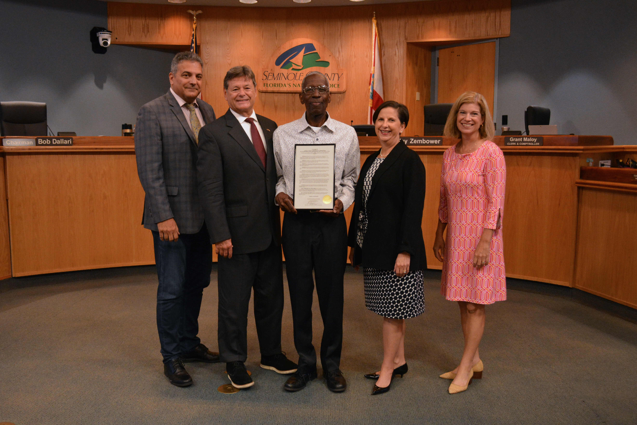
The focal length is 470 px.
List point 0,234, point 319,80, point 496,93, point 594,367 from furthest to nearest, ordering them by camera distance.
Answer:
point 496,93 → point 0,234 → point 594,367 → point 319,80

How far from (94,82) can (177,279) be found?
20.1 ft

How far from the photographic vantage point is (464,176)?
222 centimetres

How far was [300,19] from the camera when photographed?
720 centimetres

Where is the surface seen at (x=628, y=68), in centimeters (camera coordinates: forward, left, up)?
(600, -398, 185)

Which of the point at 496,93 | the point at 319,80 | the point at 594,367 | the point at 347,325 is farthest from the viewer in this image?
the point at 496,93

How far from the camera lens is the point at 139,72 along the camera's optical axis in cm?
773

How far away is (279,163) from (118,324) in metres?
1.86

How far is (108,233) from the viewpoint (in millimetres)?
4328

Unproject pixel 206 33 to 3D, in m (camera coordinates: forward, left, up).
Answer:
(7.19, 1.73, 2.76)

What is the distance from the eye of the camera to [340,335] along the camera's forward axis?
234cm

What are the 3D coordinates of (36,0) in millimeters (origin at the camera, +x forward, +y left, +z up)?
(6805, 4107, 3088)

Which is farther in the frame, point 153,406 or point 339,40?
point 339,40

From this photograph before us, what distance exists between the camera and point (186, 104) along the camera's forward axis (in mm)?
2471

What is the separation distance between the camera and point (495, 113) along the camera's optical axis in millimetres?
7129

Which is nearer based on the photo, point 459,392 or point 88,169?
point 459,392

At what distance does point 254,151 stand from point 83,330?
1901mm

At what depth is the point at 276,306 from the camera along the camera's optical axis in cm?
247

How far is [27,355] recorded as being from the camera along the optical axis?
274cm

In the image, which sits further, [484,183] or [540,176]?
[540,176]

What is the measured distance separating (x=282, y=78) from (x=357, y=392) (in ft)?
18.9

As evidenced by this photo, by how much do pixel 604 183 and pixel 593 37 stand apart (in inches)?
155

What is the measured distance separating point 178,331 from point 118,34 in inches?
247
